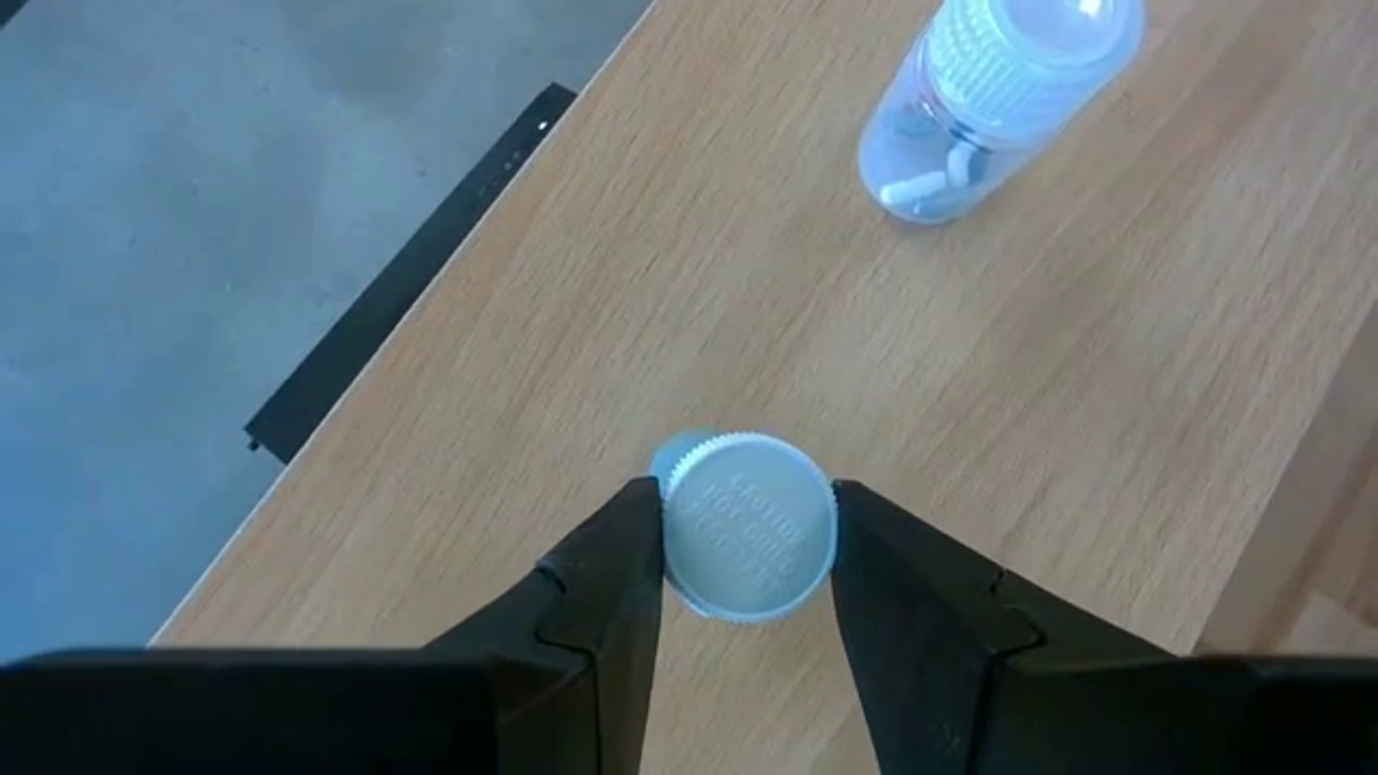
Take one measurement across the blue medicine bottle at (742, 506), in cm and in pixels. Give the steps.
True size ≈ 2.6 cm
Edge pixels: (742, 431), (742, 621)
Size in the image = 621 - 431 = 190 px
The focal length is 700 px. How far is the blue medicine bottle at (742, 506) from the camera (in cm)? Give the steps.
Depth = focal length × true size / size in the image = 700 × 2.6 / 190 = 9.6 cm
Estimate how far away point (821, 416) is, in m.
0.16
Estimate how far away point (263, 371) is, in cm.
107.9
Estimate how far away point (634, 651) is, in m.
0.07
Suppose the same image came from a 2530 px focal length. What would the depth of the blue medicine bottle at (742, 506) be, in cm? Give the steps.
Depth = focal length × true size / size in the image = 2530 × 2.6 / 190 = 34.6 cm
